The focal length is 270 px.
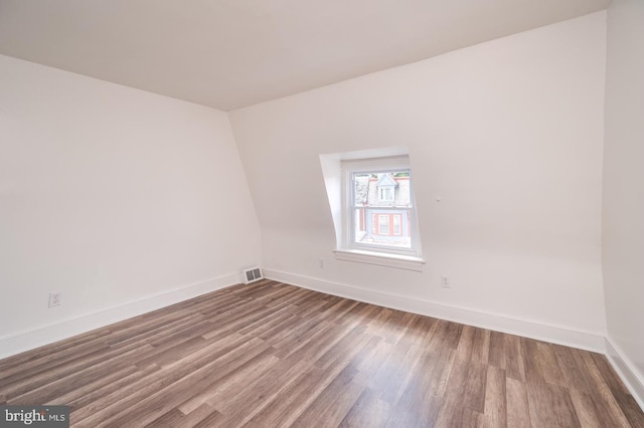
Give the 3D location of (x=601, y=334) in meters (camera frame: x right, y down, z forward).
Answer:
(2.23, 0.96, 2.14)

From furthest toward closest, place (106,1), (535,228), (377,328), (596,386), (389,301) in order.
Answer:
(389,301) > (377,328) > (535,228) > (596,386) > (106,1)

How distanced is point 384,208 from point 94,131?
319 cm

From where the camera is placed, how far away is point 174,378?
6.39 ft

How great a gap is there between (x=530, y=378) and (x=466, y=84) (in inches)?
85.0

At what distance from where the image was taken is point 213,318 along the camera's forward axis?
9.51ft

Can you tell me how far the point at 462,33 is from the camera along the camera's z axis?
1764 mm

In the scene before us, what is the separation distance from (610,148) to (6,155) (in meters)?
4.44

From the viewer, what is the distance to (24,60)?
217cm

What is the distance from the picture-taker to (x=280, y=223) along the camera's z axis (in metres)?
4.09

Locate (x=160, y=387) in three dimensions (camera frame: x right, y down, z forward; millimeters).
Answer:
(-1117, 1201, 1855)

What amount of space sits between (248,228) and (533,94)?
144 inches

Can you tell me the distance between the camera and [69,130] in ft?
7.98

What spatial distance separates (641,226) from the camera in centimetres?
152

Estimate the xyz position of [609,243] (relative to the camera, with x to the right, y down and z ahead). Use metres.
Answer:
(2.08, 0.21, 1.94)

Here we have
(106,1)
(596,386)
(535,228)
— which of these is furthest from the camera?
(535,228)

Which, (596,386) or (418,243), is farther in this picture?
(418,243)

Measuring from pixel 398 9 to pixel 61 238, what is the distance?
10.8 feet

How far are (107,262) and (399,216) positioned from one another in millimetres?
3252

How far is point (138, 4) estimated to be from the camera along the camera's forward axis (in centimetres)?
151

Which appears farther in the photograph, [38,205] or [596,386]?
[38,205]

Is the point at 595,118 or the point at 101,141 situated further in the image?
the point at 101,141

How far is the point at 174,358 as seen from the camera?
7.22ft
